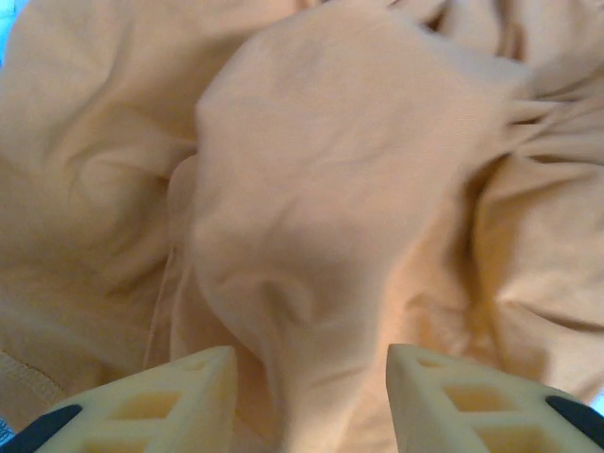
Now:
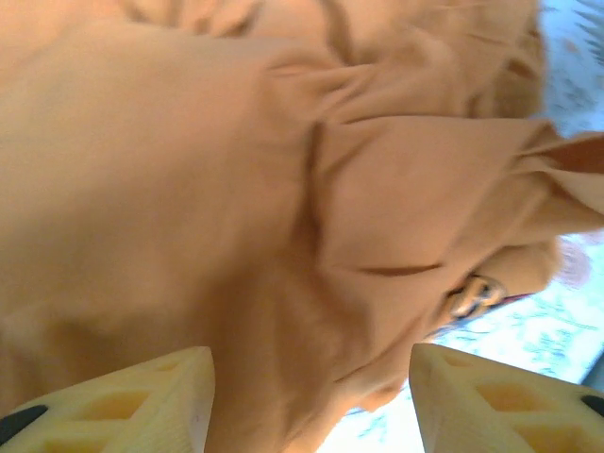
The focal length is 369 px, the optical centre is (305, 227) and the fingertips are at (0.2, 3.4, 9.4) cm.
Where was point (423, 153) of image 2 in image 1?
out of view
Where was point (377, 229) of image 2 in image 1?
[561, 279]
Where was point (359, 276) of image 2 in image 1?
[538, 322]
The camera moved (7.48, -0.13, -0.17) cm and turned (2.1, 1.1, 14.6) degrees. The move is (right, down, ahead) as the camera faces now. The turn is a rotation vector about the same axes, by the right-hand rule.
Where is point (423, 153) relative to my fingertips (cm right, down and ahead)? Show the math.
Same point in image 1: out of view, so can't triangulate
Estimated depth ≈ 15.8 cm
Right of the camera = (x - centre x) × depth / focal length = (423 - 305) × 15.8 / 369 = 5.1 cm
Down from the camera = (y - centre y) × depth / focal length = (153 - 227) × 15.8 / 369 = -3.2 cm
From the fingertips = (right, down, depth) - fingertips = (5.1, -3.2, 15.8) - (0.2, 3.4, 9.4) = (4.9, -6.6, 6.4) cm
Between the fingers? no
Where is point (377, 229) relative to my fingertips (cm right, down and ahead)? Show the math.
Same point in image 1: (561, 279)
Lens distortion: small
With the camera's turn undone = (561, 279) rotated by (-2.1, -1.1, -14.6) degrees = (558, 227)
Shift in x = 558 - 377 = 181 px
Pixels from centre = 558 - 305 = 253 px
Depth = (focal length × move right - pixels from centre × move ahead) / shift = (369 × 7.48 - 253 × (-0.17)) / 181 = (2760.12 - (-43.01)) / 181 = 2803.13 / 181 = 15.5 cm
Right of the camera = (x - centre x) × depth / focal length = (377 - 305) × 15.5 / 369 = 3.0 cm
Down from the camera = (y - centre y) × depth / focal length = (229 - 227) × 15.5 / 369 = 0.1 cm
From the fingertips = (right, down, depth) - fingertips = (3.0, 0.1, 15.5) - (0.2, 3.4, 9.4) = (2.8, -3.3, 6.1) cm
Between the fingers? no
